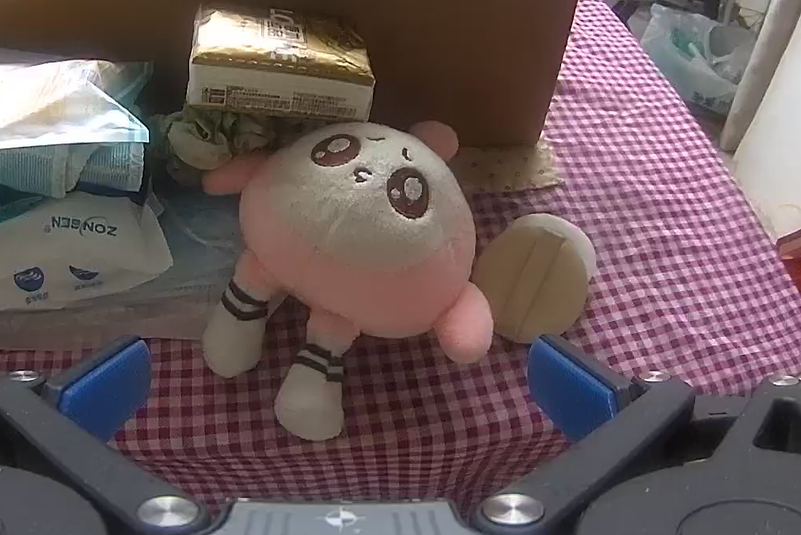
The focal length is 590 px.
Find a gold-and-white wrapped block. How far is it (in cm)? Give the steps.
Pixel: (283, 62)
Endpoints: (191, 53), (373, 73)
Size in the image = √((373 - 191)² + (73 - 53)²) = 183 px
Real size ≈ 7.0 cm
Depth = focal length · real size / size in the image = 590 · 7.0 / 183 = 22.6 cm
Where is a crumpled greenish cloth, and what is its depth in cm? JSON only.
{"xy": [212, 133], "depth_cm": 24.2}
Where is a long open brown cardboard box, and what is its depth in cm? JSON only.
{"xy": [267, 6], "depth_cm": 25.4}
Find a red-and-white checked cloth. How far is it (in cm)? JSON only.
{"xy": [647, 165], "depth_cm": 32.6}
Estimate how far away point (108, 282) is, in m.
0.228
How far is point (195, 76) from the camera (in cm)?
21.6
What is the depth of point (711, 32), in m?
1.053
